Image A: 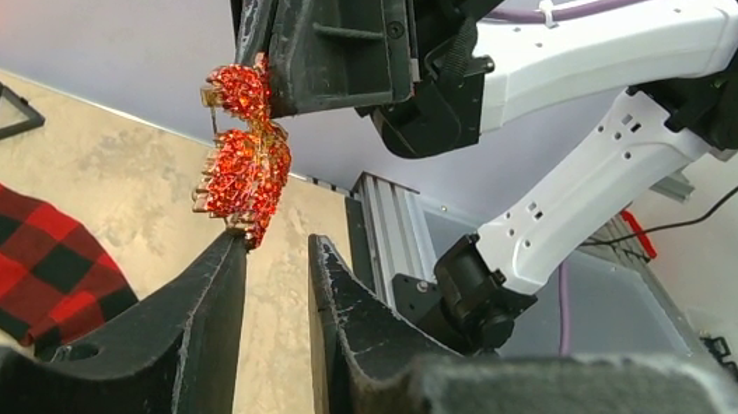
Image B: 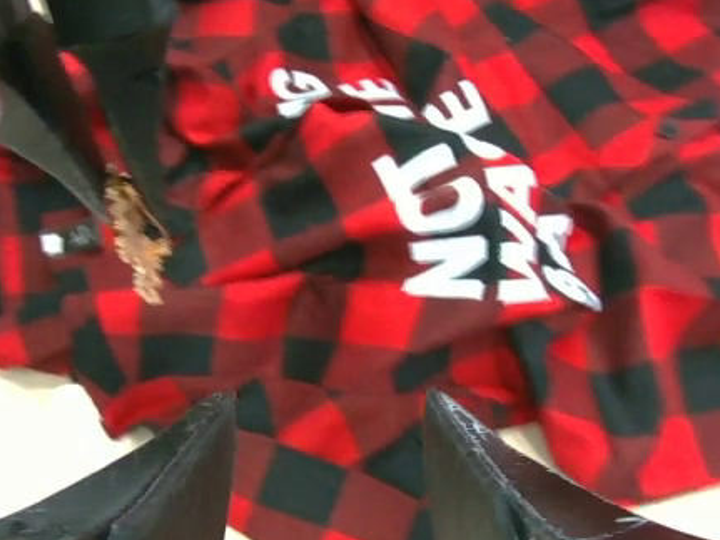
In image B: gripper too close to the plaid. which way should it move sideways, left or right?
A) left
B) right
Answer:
A) left
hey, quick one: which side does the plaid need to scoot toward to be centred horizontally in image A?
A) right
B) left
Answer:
A) right
